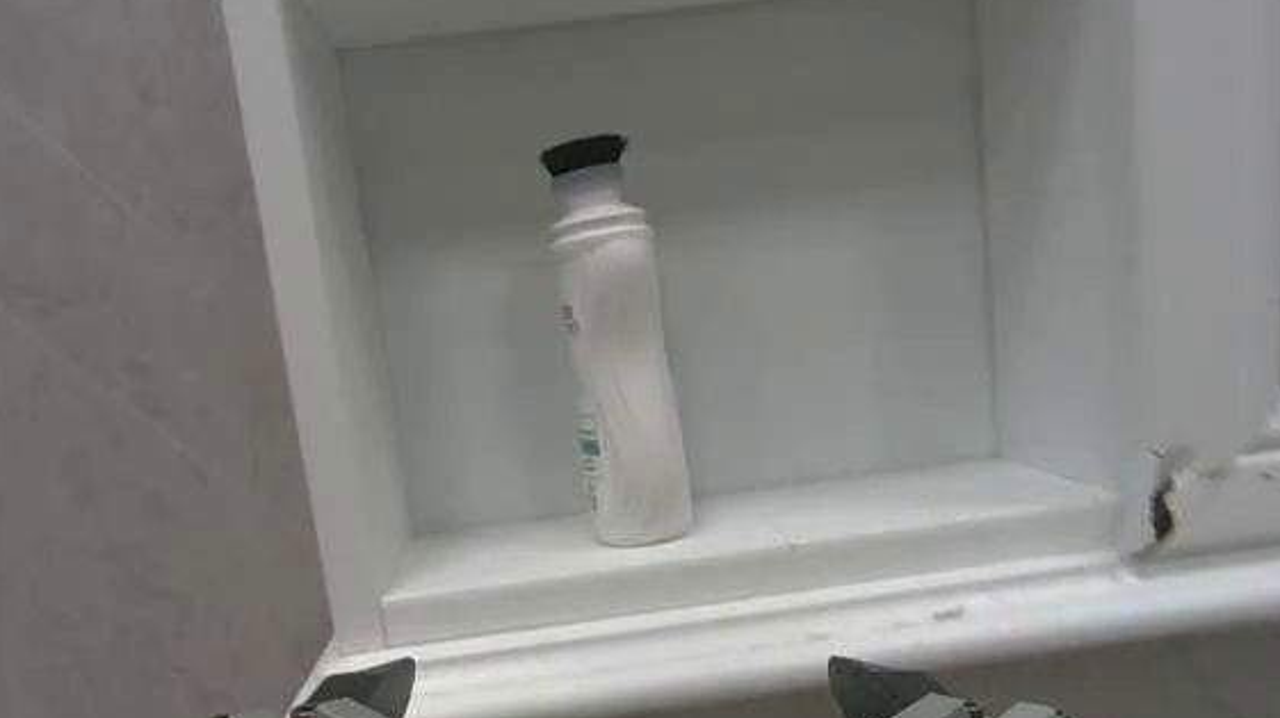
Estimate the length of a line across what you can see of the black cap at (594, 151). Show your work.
Physical span ~ 3.0 cm
Edge pixels: (544, 162), (627, 144)
Span in pixels = sqrt((627 - 544)**2 + (162 - 144)**2) = 85 px
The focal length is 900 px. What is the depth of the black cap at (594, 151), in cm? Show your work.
Depth = focal length * physical span / span in pixels = 900 * 3.0 / 85 = 31.8 cm
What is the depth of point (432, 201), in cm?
38.0
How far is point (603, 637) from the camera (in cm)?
30.8
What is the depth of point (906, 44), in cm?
37.8
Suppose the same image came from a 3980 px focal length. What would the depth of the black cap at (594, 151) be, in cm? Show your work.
Depth = focal length * physical span / span in pixels = 3980 * 3.0 / 85 = 140.5 cm
